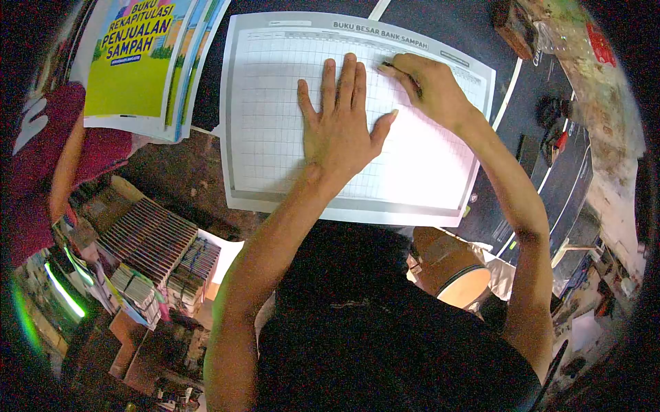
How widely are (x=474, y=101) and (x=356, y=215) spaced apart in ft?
0.963

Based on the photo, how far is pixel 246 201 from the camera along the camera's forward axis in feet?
1.090

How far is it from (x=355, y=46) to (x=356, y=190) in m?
0.220

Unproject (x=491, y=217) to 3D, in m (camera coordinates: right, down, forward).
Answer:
(0.367, 0.029, 0.374)

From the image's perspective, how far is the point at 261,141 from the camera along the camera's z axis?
0.931ft

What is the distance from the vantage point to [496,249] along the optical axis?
1.402ft

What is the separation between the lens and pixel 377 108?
0.272 m

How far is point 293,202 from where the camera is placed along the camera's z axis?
0.264 meters

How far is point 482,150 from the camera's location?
8.72 inches

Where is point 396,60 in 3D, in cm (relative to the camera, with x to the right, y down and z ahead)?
(8.2, -17.8, 20.4)

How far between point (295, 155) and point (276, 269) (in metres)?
0.160

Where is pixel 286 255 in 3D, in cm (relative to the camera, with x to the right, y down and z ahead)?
(-5.5, 6.5, 26.1)

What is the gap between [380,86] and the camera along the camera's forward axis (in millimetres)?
257

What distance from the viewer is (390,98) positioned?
0.872ft

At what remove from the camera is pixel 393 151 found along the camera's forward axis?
30.4 cm
